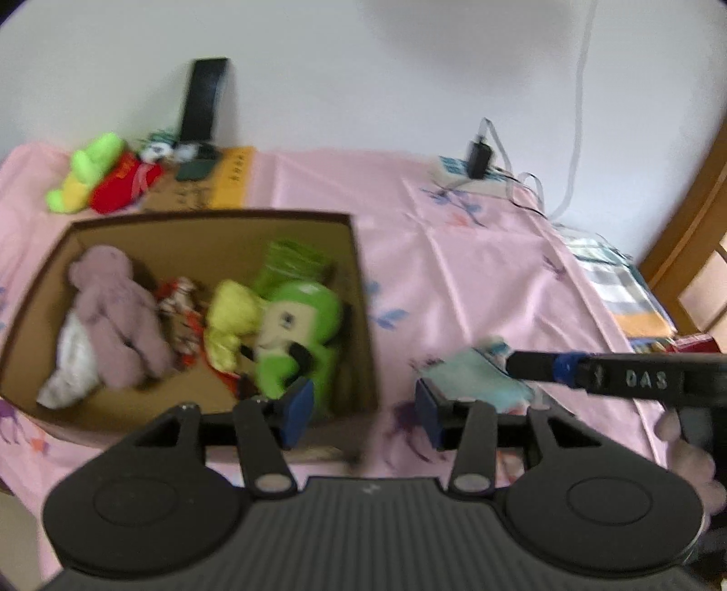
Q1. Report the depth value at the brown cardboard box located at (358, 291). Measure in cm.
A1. Looks like 27.5 centimetres.

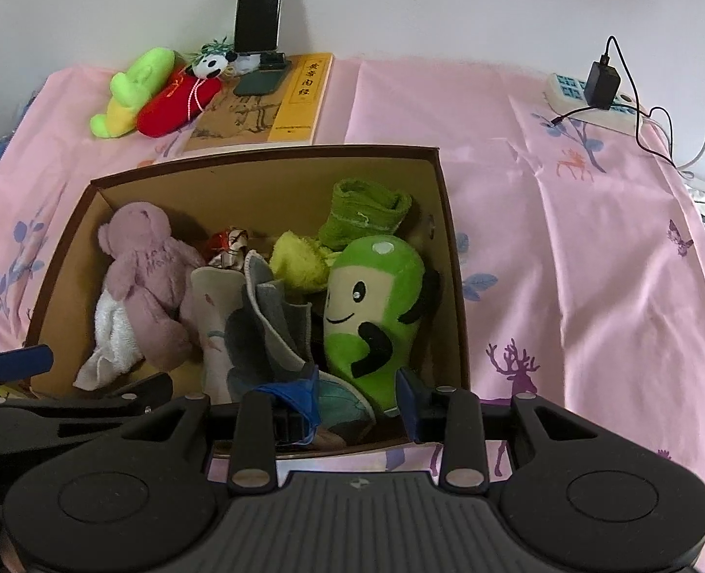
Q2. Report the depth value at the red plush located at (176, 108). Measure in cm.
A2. Looks like 47.5 centimetres.

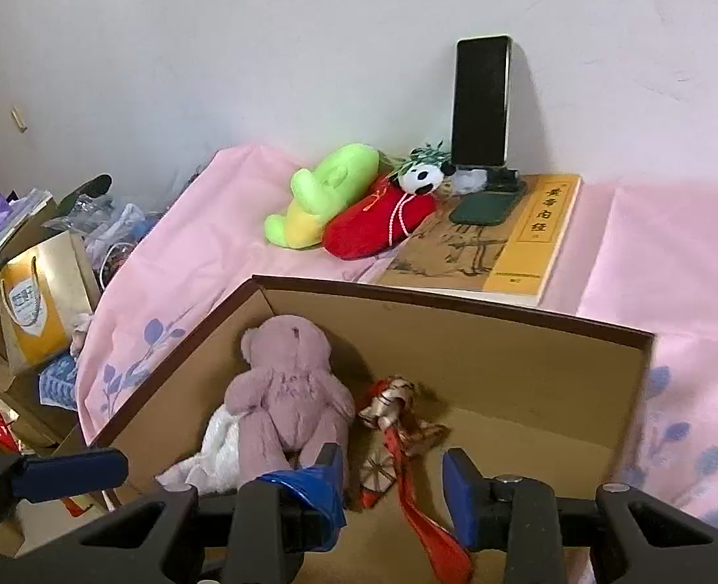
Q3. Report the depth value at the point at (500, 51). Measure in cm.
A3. Looks like 51.9 centimetres.

